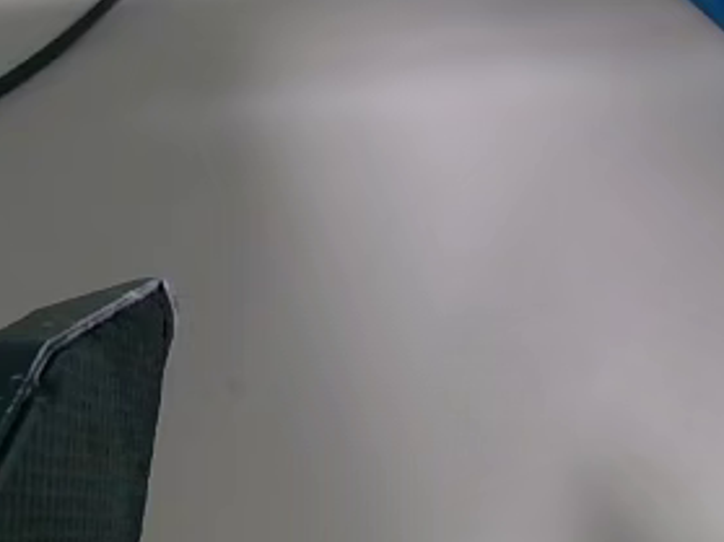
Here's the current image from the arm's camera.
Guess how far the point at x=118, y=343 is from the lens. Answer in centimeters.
8.8 cm
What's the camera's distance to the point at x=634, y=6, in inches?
13.3 in
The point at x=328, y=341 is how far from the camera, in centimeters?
23.4 cm
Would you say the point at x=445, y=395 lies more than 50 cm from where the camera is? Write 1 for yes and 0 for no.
0
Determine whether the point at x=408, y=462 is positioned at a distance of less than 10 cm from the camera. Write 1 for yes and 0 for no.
0
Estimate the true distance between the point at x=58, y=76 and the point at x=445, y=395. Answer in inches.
7.2 in
